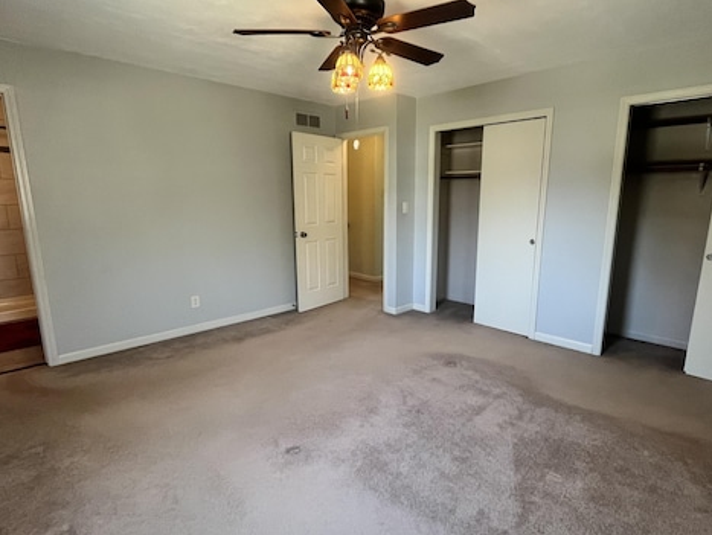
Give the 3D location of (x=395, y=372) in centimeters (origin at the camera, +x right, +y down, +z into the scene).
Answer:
(32, 82, 304)

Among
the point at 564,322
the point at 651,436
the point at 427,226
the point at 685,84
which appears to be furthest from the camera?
the point at 427,226

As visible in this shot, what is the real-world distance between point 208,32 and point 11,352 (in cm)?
318

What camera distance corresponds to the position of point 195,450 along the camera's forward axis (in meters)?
2.18

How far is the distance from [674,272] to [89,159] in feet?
16.5

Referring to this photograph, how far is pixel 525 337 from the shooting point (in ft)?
12.2

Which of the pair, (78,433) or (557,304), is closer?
(78,433)

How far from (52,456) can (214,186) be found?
2.51 meters

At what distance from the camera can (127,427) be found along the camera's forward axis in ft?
7.90

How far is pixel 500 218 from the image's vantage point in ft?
12.5

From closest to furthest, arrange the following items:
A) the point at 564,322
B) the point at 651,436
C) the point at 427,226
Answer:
1. the point at 651,436
2. the point at 564,322
3. the point at 427,226

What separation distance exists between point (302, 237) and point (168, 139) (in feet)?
5.35

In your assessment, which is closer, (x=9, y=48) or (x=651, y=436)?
(x=651, y=436)

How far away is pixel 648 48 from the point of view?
8.95ft

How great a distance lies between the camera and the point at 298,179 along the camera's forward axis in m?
4.42

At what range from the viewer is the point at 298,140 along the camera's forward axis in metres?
4.34

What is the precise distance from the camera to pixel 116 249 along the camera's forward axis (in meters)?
3.46

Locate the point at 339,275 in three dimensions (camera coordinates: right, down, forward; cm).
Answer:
(-20, 10, 506)

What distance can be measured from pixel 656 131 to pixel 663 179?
1.39 feet

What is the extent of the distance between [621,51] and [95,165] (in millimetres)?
4148

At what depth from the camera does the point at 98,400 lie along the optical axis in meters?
2.73

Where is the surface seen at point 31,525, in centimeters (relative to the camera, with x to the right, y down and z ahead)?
(-135, 108, 172)

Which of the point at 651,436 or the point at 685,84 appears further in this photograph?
the point at 685,84
